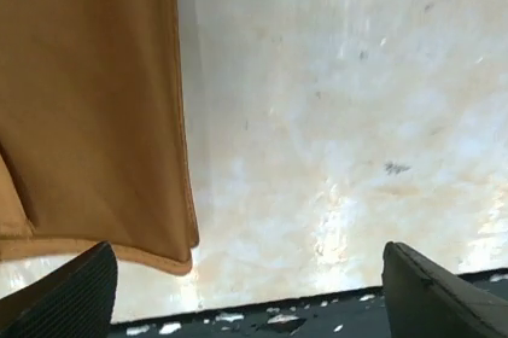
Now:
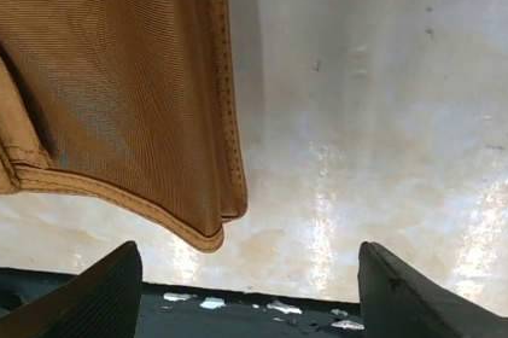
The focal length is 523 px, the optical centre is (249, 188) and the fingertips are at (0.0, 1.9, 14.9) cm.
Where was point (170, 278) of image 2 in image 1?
[132, 314]
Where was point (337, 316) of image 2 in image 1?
[271, 313]
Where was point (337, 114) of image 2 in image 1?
[261, 157]
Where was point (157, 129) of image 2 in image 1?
[137, 188]
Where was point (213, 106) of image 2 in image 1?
[182, 164]
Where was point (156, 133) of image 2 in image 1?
[134, 187]
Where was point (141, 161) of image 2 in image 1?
[119, 213]
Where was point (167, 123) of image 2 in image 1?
[147, 182]
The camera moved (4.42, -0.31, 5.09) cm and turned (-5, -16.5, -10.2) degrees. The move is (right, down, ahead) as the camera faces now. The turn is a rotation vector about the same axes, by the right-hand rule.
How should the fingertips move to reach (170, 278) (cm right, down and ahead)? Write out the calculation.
In image 1: (132, 314)
Lens distortion: small
With the camera's turn undone = (132, 314) rotated by (5, 16.5, 10.2) degrees = (269, 255)
Parallax in x = 269 − 170 = 99 px
Pixels from centre = 269 − 249 = 20 px
Depth = (focal length × move right − pixels from centre × move ahead) ÷ parallax = (523 × 4.42 − 20 × 5.09) ÷ 99 = (2311.66 − 101.8) ÷ 99 = 2209.86 ÷ 99 = 22.3 cm
Right of the camera = (x − centre x) × depth ÷ focal length = (170 − 249) × 22.3 ÷ 523 = -3.4 cm
Down from the camera = (y − centre y) × depth ÷ focal length = (278 − 188) × 22.3 ÷ 523 = 3.8 cm
Offset = (right, down, depth) − fingertips = (-3.4, 3.8, 22.3) − (0.0, 1.9, 14.9) = (-3.4, 1.9, 7.4) cm
Would the fingertips close on that exact spot? no
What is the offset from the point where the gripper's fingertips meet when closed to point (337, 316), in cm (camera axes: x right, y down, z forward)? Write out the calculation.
In image 1: (271, 313)
Lens distortion: small
With the camera's turn undone = (271, 313) rotated by (5, 16.5, 10.2) degrees = (406, 286)
Parallax in x = 406 − 337 = 69 px
Pixels from centre = 406 − 249 = 157 px
Depth = (focal length × move right − pixels from centre × move ahead) ÷ parallax = (523 × 4.42 − 157 × 5.09) ÷ 69 = (2311.66 − 799.13) ÷ 69 = 1512.53 ÷ 69 = 21.9 cm
Right of the camera = (x − centre x) × depth ÷ focal length = (337 − 249) × 21.9 ÷ 523 = 3.7 cm
Down from the camera = (y − centre y) × depth ÷ focal length = (316 − 188) × 21.9 ÷ 523 = 5.4 cm
Offset = (right, down, depth) − fingertips = (3.7, 5.4, 21.9) − (0.0, 1.9, 14.9) = (3.7, 3.5, 7.0) cm
Would the fingertips close on that exact spot? no
